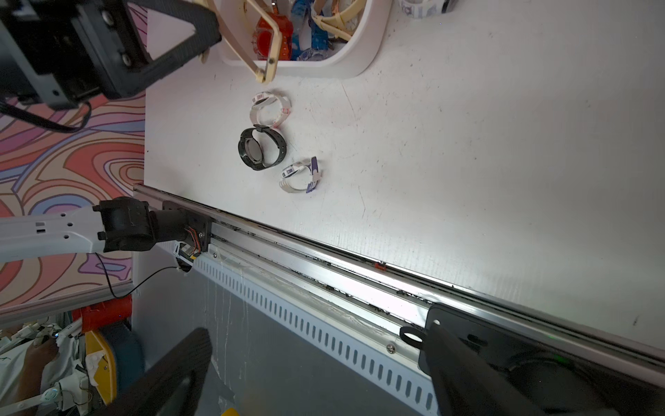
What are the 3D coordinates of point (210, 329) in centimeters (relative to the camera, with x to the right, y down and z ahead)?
(-23.2, 23.3, 47.7)

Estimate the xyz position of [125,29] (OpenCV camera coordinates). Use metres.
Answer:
(-0.139, -0.116, 0.163)

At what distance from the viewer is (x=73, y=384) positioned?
0.90 meters

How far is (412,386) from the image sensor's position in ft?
0.85

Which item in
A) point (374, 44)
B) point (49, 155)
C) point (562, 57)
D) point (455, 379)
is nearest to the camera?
point (455, 379)

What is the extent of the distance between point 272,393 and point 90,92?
429 millimetres

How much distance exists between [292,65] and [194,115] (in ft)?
1.11

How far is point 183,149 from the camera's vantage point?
525 mm

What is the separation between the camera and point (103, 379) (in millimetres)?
621

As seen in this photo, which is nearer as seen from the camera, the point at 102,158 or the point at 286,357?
the point at 286,357

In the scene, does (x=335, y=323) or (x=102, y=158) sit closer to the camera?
(x=335, y=323)

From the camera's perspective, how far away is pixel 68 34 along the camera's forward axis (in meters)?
0.15

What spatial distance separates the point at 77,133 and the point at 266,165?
556mm

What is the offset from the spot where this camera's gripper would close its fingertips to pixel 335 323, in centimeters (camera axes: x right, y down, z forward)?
(1.5, 9.5, 21.8)

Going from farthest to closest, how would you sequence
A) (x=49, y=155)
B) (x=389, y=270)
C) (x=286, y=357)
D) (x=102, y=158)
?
(x=102, y=158), (x=49, y=155), (x=286, y=357), (x=389, y=270)

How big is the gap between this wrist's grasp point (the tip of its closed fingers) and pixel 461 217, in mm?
199

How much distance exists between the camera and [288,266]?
0.36 meters

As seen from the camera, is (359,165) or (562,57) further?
(359,165)

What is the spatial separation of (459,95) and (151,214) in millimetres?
538

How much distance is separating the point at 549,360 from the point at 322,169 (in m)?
0.27

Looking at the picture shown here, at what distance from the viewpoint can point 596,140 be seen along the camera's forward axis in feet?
0.60

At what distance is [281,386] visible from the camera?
37.0 centimetres

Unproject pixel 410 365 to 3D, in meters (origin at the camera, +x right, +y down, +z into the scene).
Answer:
(0.097, 0.165, 0.261)

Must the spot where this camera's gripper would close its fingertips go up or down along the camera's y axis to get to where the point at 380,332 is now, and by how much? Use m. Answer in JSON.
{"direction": "down", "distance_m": 0.089}

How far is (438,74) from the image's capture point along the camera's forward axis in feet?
0.79

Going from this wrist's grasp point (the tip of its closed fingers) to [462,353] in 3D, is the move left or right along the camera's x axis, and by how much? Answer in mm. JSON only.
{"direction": "right", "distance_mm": 49}

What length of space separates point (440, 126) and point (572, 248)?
0.481 feet
